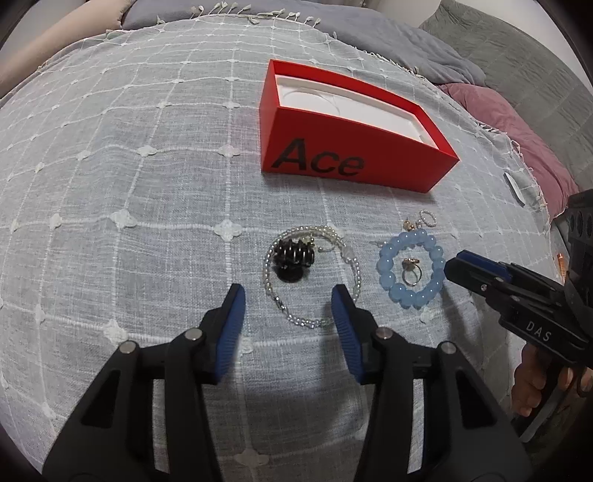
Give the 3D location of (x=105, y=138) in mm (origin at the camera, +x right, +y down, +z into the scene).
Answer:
(-168, -89, 147)

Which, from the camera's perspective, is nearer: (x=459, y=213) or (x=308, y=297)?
(x=308, y=297)

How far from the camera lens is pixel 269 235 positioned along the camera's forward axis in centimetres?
14.4

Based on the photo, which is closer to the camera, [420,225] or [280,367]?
[280,367]

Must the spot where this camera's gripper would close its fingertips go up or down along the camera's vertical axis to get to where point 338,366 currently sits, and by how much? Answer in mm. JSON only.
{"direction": "down", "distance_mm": 41}

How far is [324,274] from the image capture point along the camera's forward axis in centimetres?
13.9

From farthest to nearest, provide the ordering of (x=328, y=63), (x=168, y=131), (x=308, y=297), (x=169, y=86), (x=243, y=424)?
(x=328, y=63)
(x=169, y=86)
(x=168, y=131)
(x=308, y=297)
(x=243, y=424)

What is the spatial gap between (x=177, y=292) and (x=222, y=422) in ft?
0.25

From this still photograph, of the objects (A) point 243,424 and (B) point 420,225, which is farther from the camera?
(B) point 420,225

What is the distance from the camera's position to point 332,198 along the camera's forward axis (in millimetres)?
171

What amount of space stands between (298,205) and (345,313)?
88mm

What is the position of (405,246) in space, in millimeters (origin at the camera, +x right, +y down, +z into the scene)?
(95, 10, 167)

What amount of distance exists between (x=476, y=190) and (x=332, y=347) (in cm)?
32.5

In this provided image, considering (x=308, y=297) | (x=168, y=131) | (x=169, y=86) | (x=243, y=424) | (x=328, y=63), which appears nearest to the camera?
(x=243, y=424)

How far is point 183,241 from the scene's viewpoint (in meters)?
0.13

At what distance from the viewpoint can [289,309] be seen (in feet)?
0.41

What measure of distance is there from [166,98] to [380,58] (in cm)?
65.7

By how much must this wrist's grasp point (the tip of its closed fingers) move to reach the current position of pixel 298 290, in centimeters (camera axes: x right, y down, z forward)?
(0.7, -0.2, 0.1)

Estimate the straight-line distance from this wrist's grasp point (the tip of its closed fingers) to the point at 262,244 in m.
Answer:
0.03

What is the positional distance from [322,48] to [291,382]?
0.62 m

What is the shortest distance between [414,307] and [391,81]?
0.42 metres

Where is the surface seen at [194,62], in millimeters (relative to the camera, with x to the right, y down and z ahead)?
(-134, -248, 241)

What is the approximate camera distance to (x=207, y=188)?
5.85 inches

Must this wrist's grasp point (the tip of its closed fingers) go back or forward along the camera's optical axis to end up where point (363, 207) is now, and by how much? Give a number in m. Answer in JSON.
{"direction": "forward", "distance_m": 0.045}

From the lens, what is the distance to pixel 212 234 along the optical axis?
0.13 metres

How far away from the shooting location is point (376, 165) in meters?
0.17

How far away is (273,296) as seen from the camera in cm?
12.5
